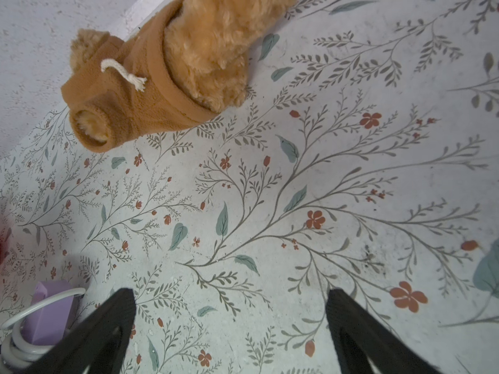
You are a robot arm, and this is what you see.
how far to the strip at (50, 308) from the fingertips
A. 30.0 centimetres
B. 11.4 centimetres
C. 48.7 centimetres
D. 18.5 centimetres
A.
